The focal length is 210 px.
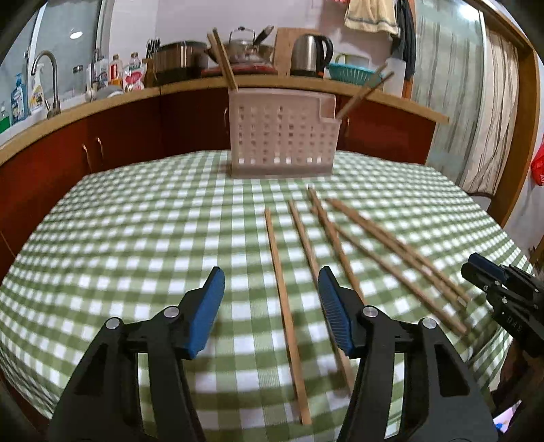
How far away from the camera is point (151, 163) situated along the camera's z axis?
0.403 m

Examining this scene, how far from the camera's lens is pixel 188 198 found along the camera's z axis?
0.289 metres

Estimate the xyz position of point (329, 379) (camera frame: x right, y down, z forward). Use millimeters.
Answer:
(39, 110, 109)

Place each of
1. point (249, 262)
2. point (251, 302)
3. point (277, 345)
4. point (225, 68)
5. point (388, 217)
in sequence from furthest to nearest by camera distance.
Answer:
1. point (388, 217)
2. point (225, 68)
3. point (249, 262)
4. point (251, 302)
5. point (277, 345)

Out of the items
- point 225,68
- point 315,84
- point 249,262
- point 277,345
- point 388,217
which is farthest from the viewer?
point 315,84

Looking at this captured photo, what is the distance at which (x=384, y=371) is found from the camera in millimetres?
46

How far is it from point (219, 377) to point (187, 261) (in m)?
0.117

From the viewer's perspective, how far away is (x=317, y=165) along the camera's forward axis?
13.77 inches

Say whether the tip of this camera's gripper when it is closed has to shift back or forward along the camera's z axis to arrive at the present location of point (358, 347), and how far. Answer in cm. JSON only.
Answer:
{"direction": "back", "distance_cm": 6.9}

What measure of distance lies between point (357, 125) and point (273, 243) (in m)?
0.598

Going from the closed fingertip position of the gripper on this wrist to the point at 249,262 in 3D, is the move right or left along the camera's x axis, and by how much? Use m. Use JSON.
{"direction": "left", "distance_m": 0.022}

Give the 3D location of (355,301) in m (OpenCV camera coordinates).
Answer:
(0.038, 0.037, 0.085)

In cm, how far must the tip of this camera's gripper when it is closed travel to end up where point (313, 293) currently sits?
6.1

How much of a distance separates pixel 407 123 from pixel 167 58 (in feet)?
3.403

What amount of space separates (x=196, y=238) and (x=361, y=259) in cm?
17.9

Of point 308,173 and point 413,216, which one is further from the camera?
point 308,173

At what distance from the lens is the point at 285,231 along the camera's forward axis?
0.787ft

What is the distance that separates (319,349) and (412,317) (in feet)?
0.310

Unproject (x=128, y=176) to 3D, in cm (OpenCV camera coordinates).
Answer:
(-29.5, -8.8, 35.0)

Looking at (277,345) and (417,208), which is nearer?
(277,345)

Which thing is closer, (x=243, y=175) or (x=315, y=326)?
(x=315, y=326)

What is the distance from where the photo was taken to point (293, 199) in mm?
296

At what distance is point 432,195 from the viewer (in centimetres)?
35.2

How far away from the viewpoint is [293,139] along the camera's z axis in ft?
1.017

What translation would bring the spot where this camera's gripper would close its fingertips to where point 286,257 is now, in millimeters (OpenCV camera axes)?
(14, 3, 75)

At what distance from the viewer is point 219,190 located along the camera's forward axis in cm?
30.9

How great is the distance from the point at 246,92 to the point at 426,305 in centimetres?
33.9
